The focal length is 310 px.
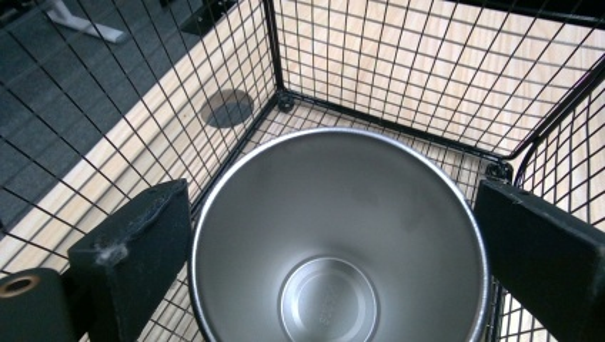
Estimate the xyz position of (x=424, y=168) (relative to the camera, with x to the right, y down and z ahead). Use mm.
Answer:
(41, -1, 103)

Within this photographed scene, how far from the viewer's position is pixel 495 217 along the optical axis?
7.8cm

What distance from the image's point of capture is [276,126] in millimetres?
272

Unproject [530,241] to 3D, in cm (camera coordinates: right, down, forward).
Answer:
(5.0, 1.5, 6.7)

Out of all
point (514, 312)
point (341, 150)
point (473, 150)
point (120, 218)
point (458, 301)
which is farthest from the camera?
point (473, 150)

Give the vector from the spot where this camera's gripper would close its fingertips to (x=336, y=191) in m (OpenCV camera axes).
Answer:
(0.005, 0.002, 0.024)

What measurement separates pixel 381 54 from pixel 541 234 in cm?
29.1

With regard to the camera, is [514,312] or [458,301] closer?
[458,301]

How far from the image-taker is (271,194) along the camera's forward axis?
126 mm

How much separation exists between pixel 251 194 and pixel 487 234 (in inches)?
3.03

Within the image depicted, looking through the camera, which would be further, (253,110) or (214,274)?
(253,110)

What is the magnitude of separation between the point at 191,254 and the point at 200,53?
30.8cm

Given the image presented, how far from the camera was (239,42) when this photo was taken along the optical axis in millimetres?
343

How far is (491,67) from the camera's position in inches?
11.92

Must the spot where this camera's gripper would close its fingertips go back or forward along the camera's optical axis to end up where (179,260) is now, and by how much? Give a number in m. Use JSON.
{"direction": "back", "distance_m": 0.036}

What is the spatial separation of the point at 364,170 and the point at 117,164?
223 millimetres

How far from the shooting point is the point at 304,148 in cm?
11.5

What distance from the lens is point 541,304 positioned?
0.064 metres

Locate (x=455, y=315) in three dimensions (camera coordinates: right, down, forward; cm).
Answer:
(4.6, 4.3, 9.2)

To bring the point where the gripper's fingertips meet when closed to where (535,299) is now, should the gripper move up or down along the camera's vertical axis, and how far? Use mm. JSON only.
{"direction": "down", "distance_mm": 20}

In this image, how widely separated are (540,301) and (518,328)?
5.91 inches

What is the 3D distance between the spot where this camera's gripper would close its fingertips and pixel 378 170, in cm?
2.2

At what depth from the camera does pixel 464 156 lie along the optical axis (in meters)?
0.245

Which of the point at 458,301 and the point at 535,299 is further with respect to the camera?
the point at 458,301

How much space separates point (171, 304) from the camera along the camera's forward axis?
19.6 cm

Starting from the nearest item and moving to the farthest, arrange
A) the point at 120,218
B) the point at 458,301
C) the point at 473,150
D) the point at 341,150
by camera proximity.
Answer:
the point at 120,218 → the point at 458,301 → the point at 341,150 → the point at 473,150

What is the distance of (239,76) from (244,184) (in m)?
0.231
